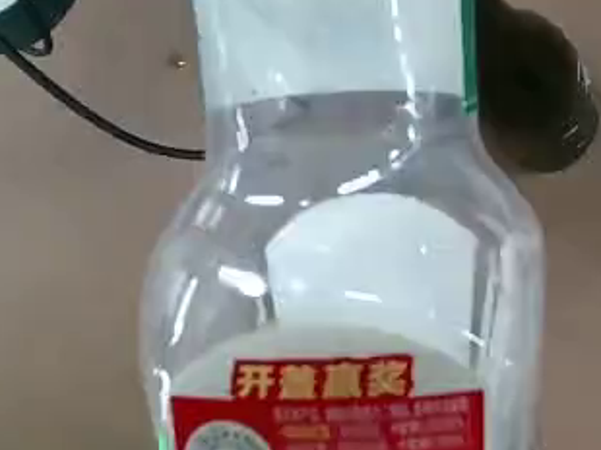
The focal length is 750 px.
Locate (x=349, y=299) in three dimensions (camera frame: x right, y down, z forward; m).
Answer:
(0.006, 0.009, 0.096)

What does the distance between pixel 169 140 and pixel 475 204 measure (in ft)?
2.31

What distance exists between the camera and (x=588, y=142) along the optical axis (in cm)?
57.5

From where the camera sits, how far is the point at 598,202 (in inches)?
22.64

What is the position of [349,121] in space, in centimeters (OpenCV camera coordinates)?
(0.7, -1.4, 10.3)

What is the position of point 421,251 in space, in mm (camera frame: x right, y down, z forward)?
(16, 3, 100)

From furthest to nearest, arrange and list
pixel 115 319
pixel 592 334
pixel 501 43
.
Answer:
1. pixel 115 319
2. pixel 592 334
3. pixel 501 43

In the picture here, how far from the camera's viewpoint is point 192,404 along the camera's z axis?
0.329ft

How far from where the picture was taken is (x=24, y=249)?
0.85 m

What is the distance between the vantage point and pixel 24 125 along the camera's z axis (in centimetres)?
88.4

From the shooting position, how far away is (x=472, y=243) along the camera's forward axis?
10.2cm

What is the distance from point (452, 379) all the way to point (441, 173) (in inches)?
1.11

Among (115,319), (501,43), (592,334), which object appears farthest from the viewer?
(115,319)

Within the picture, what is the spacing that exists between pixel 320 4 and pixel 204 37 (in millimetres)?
17

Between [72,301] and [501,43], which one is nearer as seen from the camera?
[501,43]

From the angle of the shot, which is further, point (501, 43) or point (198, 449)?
point (501, 43)

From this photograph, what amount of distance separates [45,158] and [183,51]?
0.20 meters

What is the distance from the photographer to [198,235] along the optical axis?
0.11 metres

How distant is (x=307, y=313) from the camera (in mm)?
96

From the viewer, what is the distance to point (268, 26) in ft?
0.33

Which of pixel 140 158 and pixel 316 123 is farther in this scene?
pixel 140 158
